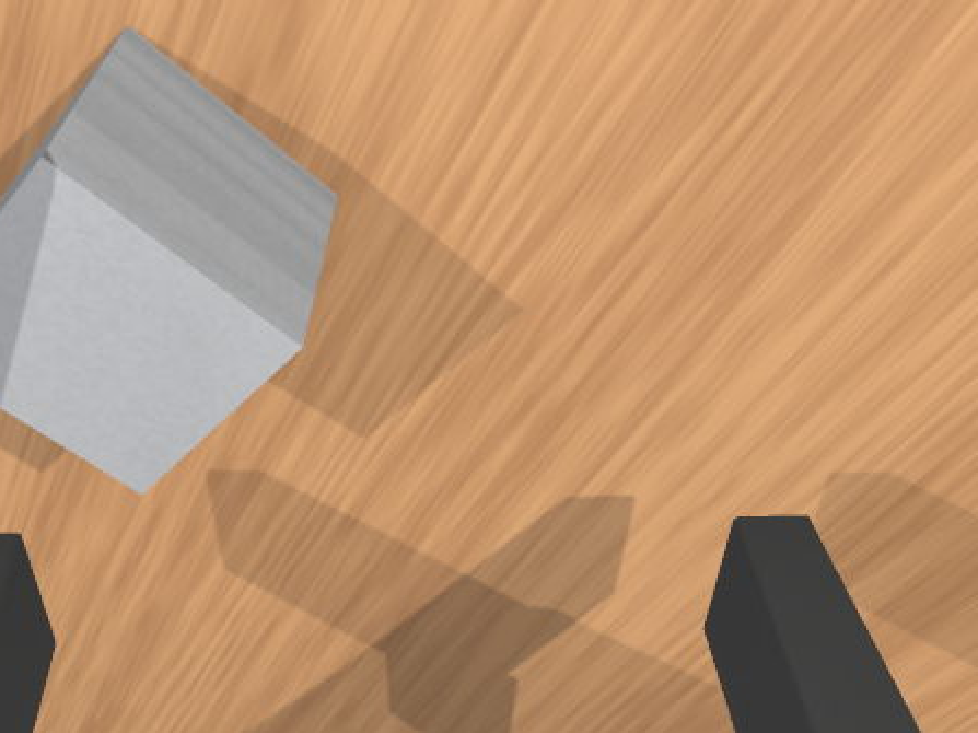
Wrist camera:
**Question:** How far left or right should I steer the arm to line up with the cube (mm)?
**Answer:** 20 mm left, more or less.

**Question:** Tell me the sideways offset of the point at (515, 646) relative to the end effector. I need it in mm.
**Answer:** Roughly 20 mm right for the point at (515, 646).

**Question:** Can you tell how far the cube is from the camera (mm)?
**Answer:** The camera is 89 mm from the cube.

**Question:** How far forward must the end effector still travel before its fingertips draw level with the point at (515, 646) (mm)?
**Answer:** 22 mm from the fingertips.

